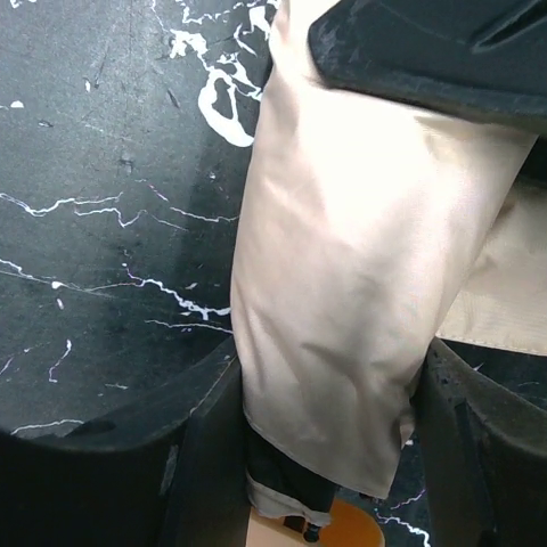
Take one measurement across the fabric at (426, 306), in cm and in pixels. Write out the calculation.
Physical span ≈ 8.4 cm
Opposite edges: (314, 472), (519, 169)
Span in the image = sqrt((519 - 314)^2 + (472 - 169)^2) = 366 px
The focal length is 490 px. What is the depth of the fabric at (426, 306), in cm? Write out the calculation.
Distance = focal length * physical span / span in the image = 490 * 8.4 / 366 = 11.2 cm
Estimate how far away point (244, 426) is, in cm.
11.0
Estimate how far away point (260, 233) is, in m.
0.108
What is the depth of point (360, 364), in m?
0.108
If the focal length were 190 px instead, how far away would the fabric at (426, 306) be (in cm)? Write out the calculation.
Distance = focal length * physical span / span in the image = 190 * 8.4 / 366 = 4.4 cm
